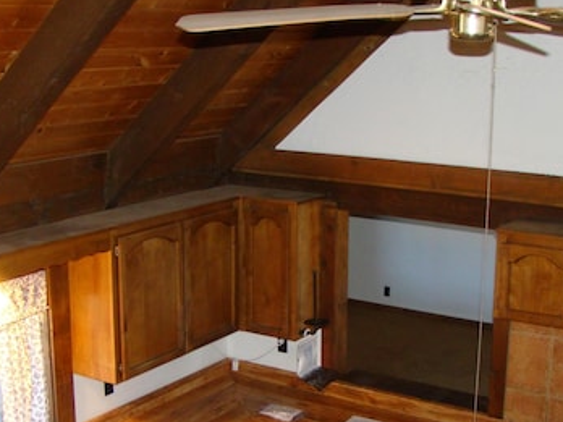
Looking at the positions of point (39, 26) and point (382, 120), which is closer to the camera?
point (39, 26)

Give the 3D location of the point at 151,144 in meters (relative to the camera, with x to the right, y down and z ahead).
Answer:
(-0.61, -0.31, 4.35)

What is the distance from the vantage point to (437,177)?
15.4 feet

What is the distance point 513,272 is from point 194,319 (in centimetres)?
162

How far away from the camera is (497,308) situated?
14.6 feet

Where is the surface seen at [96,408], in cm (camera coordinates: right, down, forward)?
(-95, 101, 468)

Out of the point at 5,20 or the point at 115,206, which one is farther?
the point at 115,206

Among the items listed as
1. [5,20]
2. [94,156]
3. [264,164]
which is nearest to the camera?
[5,20]

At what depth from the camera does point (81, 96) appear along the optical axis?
3.83 m

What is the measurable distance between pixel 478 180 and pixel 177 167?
1.58 metres

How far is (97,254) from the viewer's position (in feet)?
13.8

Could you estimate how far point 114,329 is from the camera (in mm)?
4260

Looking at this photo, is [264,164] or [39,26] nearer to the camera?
[39,26]

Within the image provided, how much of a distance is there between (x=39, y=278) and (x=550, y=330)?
2410 millimetres

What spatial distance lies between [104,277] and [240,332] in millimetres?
1387

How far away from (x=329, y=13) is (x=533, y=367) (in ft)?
9.65

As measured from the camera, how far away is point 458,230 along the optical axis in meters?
8.26

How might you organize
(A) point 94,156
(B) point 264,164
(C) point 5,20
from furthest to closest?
(B) point 264,164
(A) point 94,156
(C) point 5,20

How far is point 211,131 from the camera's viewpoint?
16.6 feet

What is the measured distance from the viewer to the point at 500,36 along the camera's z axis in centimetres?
392

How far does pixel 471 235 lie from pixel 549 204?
3.77 meters

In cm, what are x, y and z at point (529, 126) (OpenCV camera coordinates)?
(118, -40, 441)

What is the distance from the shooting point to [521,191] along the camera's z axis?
4.46 meters
